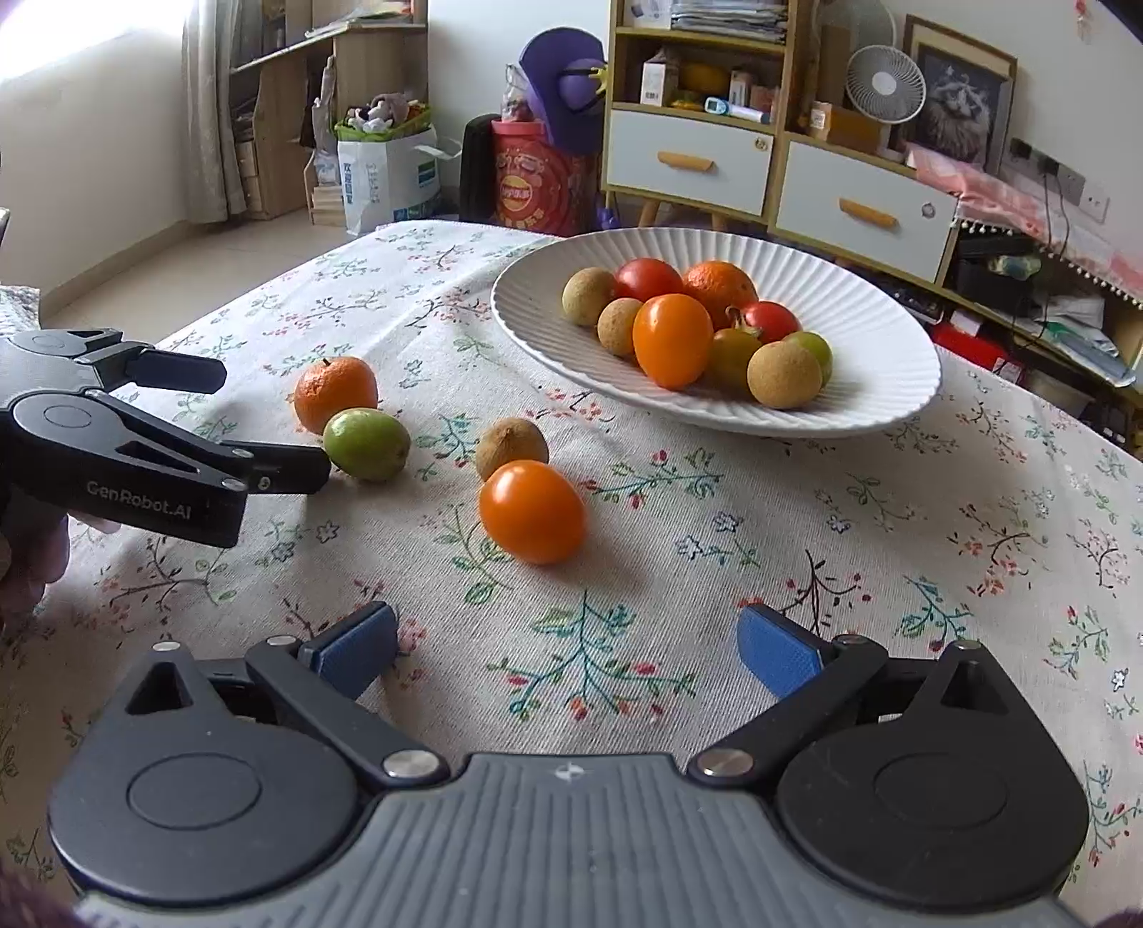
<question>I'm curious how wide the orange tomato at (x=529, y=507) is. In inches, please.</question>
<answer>roughly 1.4 inches</answer>
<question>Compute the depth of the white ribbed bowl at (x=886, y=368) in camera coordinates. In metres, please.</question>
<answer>roughly 0.204 metres</answer>
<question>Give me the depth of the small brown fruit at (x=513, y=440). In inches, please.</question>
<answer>roughly 7.1 inches</answer>
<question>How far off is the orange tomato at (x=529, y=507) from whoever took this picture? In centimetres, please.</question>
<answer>roughly 15.7 centimetres</answer>
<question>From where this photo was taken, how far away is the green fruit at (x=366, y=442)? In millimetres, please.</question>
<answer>roughly 184 millimetres</answer>
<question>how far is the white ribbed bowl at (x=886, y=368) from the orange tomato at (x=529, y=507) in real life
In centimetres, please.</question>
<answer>roughly 17.2 centimetres</answer>
